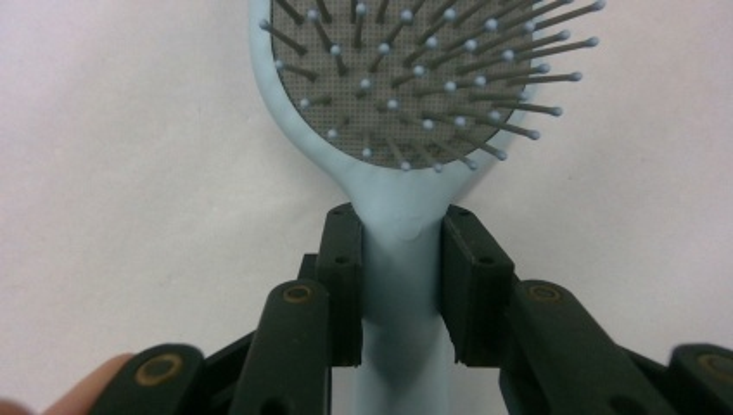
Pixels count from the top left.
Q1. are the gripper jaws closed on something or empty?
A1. closed on a handle

Q2. Which sits in front relative to the camera, the spot at pixel (192, 134) or the spot at pixel (386, 204)? Answer in a sentence.
A2. The nearer one is the spot at pixel (386, 204).

Q3. From where the camera sits, does the spot at pixel (420, 338) lie nearer than the spot at pixel (697, 256)?
A3. Yes.

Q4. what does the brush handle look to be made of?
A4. smooth plastic, by the look of it

Q5. Looking at this photo, is the hairbrush at (415, 78) or the spot at pixel (571, 184) farther from where the picture was taken? Answer in a sentence.
A5. I think the spot at pixel (571, 184).

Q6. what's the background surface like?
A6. plain, whitish surface

